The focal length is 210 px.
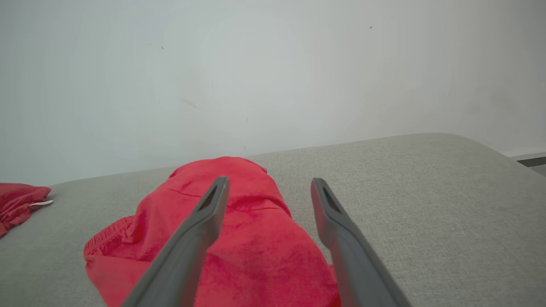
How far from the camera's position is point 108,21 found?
1.759 feet

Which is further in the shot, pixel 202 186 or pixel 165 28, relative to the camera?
pixel 165 28

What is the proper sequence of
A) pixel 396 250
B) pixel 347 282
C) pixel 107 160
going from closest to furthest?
pixel 347 282, pixel 396 250, pixel 107 160

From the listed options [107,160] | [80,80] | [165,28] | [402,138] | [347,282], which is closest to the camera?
[347,282]

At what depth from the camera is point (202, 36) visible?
1.802 ft

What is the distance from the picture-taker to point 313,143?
0.689m

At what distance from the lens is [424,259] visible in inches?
7.40

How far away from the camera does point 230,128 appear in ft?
2.198

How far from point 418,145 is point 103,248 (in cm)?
48.2

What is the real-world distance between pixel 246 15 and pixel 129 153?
23.22 inches

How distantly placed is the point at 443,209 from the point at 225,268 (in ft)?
0.798

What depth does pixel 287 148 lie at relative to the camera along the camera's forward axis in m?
0.697

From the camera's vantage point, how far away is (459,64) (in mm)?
555

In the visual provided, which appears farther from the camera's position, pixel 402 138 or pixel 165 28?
pixel 165 28

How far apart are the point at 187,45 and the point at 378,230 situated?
1.991 feet

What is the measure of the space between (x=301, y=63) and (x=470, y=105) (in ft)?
1.747

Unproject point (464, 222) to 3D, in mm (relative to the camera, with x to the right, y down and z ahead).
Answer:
(204, 74, 213)

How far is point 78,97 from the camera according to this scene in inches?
24.90

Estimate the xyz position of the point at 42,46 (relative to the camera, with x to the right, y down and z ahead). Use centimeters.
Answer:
(-65.9, -30.6, 56.2)

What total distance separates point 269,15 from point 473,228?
571mm

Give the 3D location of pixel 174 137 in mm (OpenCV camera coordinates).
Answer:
(-320, -52, 689)

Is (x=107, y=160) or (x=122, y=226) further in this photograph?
(x=107, y=160)

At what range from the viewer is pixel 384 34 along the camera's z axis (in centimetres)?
53.1
